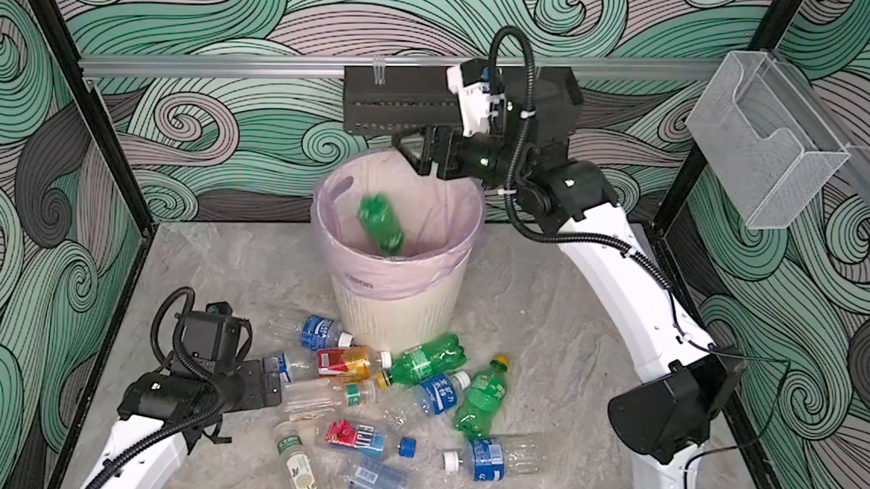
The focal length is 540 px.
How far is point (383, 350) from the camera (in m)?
0.972
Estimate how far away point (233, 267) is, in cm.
116.0
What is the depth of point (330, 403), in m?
0.899
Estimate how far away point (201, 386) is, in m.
0.557
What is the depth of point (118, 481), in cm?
47.2
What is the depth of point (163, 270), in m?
1.150
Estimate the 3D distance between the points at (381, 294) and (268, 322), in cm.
27.4
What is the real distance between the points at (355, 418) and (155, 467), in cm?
47.8
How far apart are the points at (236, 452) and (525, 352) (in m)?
0.548
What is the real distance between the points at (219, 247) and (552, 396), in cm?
75.3
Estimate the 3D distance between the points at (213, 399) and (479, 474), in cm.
45.1
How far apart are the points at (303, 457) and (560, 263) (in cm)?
67.5
